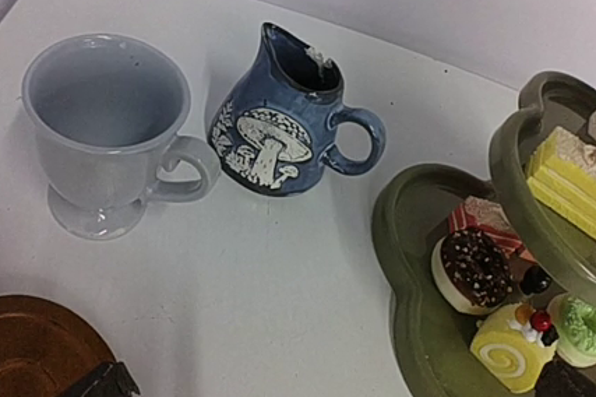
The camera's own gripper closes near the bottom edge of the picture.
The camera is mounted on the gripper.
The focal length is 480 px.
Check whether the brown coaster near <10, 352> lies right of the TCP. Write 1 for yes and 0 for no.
0
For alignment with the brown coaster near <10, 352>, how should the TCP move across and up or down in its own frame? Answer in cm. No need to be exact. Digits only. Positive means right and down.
[-16, 8]
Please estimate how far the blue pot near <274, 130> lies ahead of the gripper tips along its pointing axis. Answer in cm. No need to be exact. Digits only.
22
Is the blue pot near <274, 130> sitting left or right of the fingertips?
left
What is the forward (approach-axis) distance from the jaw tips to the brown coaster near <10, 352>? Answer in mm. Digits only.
62
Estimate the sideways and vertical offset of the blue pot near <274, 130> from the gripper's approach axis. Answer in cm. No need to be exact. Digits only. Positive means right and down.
[-4, 3]
